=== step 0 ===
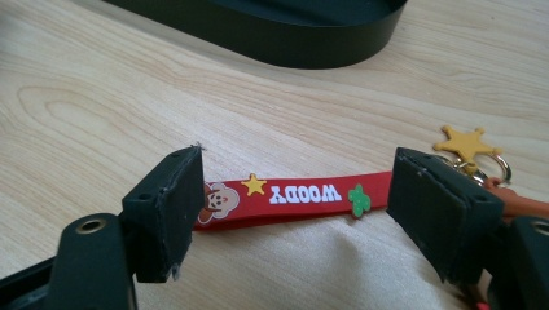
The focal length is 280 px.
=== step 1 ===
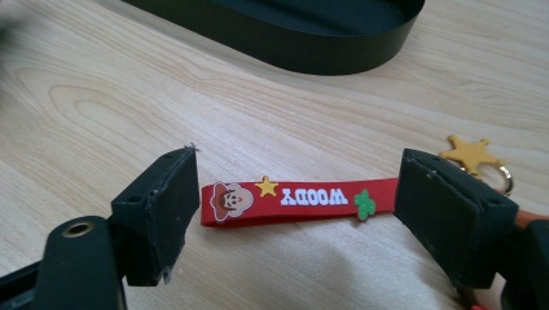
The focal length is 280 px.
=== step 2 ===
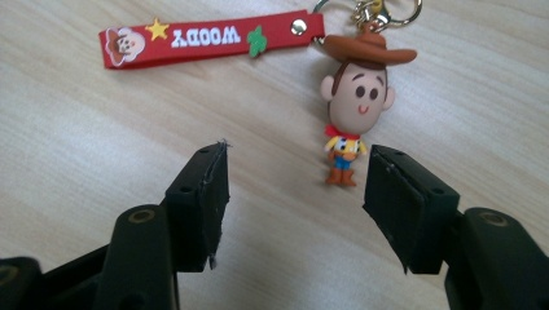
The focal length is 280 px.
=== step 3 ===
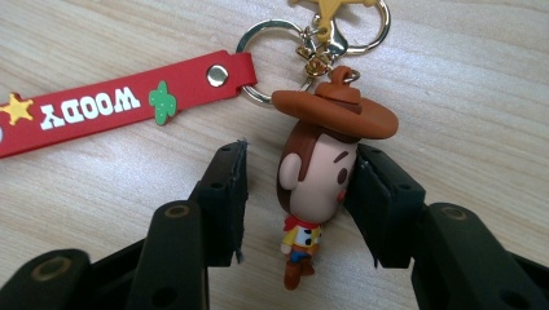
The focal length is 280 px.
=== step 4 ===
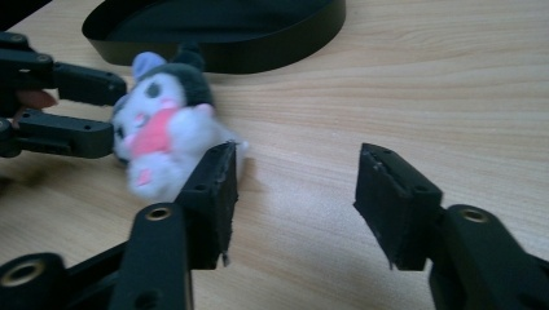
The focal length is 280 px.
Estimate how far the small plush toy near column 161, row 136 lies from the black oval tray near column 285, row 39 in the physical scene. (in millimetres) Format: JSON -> {"estimate_mm": 125}
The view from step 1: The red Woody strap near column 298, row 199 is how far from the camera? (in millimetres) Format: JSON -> {"estimate_mm": 125}
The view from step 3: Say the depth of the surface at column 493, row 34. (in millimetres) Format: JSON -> {"estimate_mm": 105}
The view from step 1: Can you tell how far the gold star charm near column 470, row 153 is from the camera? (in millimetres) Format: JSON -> {"estimate_mm": 156}
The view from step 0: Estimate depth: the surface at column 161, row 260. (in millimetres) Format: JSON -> {"estimate_mm": 67}
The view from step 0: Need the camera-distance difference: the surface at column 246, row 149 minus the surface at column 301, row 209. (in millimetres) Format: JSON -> {"estimate_mm": 27}
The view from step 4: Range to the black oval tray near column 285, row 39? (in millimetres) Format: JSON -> {"estimate_mm": 208}
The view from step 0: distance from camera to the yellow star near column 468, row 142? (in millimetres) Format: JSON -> {"estimate_mm": 151}
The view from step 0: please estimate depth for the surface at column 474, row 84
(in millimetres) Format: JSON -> {"estimate_mm": 185}
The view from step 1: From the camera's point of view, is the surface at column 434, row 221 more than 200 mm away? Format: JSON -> {"estimate": false}
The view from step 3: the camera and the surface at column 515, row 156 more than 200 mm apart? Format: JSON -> {"estimate": false}
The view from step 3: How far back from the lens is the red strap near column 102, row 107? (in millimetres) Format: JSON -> {"estimate_mm": 99}
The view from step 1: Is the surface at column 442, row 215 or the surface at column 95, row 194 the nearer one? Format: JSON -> {"estimate": "surface at column 442, row 215"}
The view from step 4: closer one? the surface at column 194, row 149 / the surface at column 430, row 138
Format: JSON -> {"estimate": "surface at column 194, row 149"}
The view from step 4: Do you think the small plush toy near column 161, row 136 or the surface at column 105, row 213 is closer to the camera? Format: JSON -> {"estimate": "small plush toy near column 161, row 136"}
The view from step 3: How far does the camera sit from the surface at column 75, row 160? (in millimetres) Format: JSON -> {"estimate_mm": 109}
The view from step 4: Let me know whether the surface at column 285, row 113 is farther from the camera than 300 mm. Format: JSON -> {"estimate": false}
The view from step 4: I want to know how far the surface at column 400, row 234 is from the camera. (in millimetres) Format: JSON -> {"estimate_mm": 73}
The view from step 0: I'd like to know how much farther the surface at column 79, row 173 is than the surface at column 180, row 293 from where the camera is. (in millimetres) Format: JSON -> {"estimate_mm": 26}
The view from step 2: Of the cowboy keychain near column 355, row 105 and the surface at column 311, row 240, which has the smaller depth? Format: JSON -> {"estimate": "cowboy keychain near column 355, row 105"}
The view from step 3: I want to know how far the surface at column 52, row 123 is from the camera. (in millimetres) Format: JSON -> {"estimate_mm": 96}
